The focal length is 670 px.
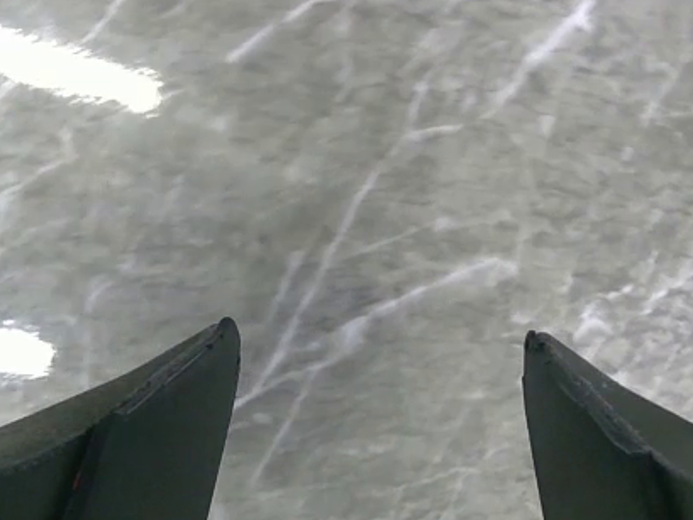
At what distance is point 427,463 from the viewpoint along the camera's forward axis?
0.335 meters

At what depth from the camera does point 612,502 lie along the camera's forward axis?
8.4 centimetres

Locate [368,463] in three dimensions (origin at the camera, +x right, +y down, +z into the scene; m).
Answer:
(0.011, 0.099, 0.324)

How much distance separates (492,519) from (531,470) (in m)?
0.034

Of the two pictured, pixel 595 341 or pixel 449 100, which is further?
pixel 595 341

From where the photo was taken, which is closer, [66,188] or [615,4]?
[66,188]

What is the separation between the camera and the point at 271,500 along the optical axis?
311 millimetres

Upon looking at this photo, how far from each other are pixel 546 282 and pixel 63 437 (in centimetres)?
29.0

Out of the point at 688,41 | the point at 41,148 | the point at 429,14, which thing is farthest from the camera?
the point at 688,41

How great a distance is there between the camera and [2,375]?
0.268m

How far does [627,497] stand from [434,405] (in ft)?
0.841

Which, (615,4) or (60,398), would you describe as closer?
(60,398)

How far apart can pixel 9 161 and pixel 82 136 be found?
27mm

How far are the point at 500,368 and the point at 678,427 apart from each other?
25.7 centimetres

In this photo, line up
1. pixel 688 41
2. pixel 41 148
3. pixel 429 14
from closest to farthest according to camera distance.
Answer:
1. pixel 41 148
2. pixel 429 14
3. pixel 688 41

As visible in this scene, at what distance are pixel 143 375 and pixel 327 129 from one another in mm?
196

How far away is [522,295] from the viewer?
33.7cm

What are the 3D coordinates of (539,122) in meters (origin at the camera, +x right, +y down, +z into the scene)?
(0.097, -0.068, 0.324)

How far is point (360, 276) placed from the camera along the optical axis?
0.307 metres

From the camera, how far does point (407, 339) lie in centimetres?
32.0

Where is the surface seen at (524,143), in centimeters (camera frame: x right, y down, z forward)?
(8.9, -5.8, 32.3)

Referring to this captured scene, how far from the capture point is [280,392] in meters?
0.304

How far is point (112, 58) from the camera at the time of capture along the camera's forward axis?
26.2 centimetres
